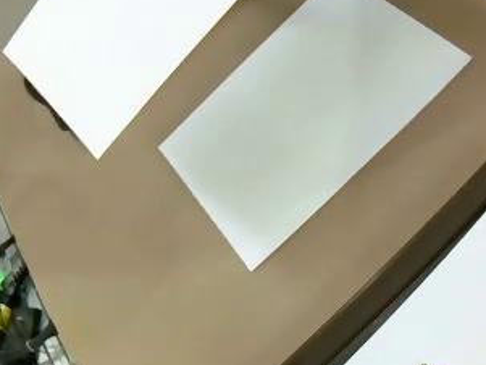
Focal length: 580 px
Tip to tip, the sheet @ column 349, row 67 measures about 29.5cm.
The camera sees the sheet @ column 349, row 67 at a depth of 58.3cm.
